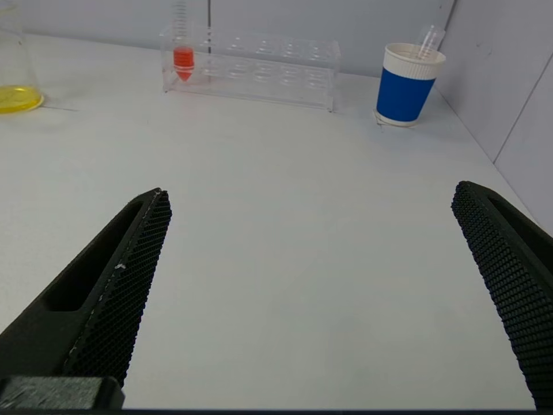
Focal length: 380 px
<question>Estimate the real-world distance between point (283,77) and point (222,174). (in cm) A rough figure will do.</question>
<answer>roughly 25 centimeters</answer>
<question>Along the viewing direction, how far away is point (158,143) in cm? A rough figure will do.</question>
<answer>roughly 41 centimeters</answer>
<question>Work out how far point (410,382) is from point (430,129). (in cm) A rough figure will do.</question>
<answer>roughly 38 centimeters</answer>
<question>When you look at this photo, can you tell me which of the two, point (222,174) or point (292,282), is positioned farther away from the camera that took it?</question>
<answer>point (222,174)</answer>
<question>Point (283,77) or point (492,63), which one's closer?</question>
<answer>point (492,63)</answer>
